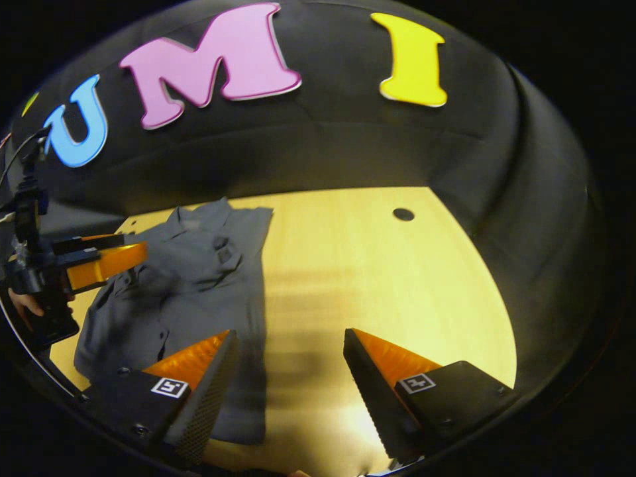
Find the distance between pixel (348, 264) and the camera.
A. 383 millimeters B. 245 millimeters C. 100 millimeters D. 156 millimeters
A
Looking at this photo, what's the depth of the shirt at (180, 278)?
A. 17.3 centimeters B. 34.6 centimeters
B
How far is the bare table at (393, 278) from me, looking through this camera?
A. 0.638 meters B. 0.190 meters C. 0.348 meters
C
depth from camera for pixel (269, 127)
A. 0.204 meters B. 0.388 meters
B
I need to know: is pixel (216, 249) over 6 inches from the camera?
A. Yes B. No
A
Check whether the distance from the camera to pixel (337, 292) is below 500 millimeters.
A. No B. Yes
B
